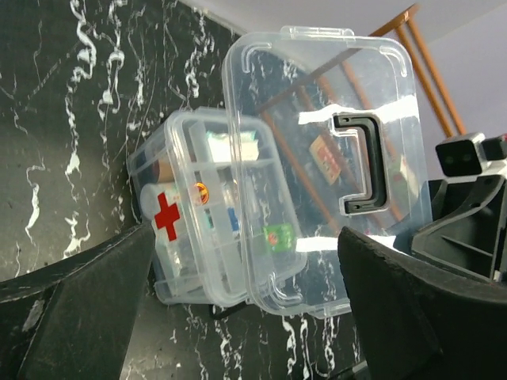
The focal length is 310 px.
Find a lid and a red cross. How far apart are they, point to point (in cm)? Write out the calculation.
Lid: at (331, 91), depth ~ 25.0 cm
Red cross: at (168, 215), depth ~ 35.4 cm
Difference across the image ~ 19.1 cm
Depth difference = 35.4 - 25.0 = 10.4 cm
Straight-line distance = sqrt(difference across the image**2 + depth difference**2) = sqrt(19.1**2 + 10.4**2) = 21.7 cm
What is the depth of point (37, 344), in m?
0.069
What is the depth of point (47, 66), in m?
0.373
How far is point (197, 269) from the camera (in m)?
0.309
